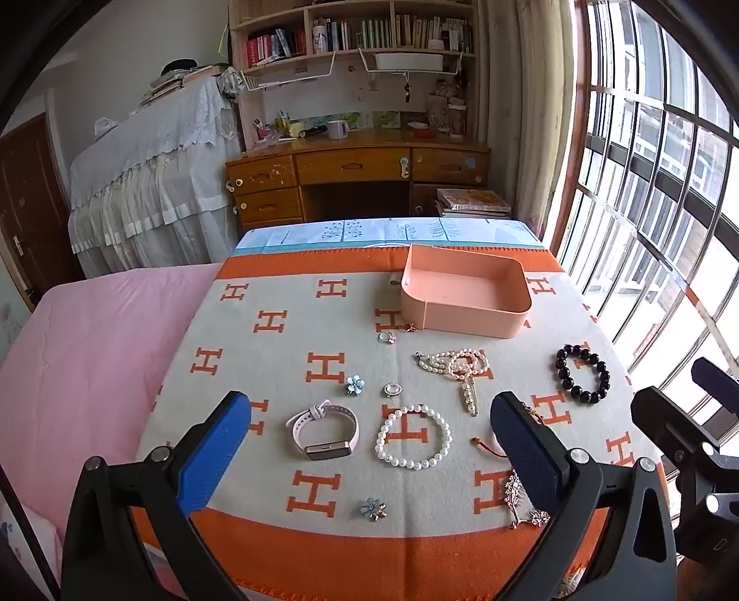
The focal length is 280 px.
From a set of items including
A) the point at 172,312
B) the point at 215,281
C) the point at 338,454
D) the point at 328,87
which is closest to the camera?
the point at 338,454

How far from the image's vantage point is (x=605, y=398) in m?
0.254

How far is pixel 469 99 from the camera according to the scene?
109.1 cm

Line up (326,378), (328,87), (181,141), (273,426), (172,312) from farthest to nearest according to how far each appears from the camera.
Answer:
(328,87) → (181,141) → (172,312) → (326,378) → (273,426)

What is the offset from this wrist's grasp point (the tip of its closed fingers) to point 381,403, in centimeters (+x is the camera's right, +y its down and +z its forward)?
(1.5, 6.1, 16.3)

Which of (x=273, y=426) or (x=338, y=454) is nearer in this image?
(x=338, y=454)

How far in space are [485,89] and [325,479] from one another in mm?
1451

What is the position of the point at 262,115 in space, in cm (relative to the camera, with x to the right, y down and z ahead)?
(-60.8, -114.0, 125.9)

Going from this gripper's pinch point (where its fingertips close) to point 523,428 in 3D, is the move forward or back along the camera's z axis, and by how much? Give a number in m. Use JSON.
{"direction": "back", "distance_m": 0.050}

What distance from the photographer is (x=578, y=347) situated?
11.95 inches

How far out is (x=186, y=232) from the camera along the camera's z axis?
3.908 feet

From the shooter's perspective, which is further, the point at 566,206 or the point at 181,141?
the point at 181,141

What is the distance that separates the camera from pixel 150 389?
45.1 cm

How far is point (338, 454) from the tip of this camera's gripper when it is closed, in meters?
0.154

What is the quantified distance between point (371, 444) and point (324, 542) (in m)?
0.110

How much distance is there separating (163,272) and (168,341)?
0.362 meters

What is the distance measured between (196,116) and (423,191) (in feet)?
3.817

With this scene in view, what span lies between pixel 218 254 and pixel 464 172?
123.3 cm

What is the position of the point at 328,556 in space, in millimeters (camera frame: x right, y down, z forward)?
(-34, 212, 178)

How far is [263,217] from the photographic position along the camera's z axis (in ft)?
4.124

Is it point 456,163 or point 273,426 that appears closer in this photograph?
point 273,426

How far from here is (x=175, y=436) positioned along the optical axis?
0.261m

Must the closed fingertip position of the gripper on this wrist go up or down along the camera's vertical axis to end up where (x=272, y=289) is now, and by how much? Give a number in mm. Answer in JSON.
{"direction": "up", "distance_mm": 74}

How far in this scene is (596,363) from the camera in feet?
0.942

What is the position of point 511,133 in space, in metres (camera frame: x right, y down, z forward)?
(0.539, -0.676, 0.811)

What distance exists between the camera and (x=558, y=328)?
0.346 metres

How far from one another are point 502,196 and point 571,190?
1.018 ft
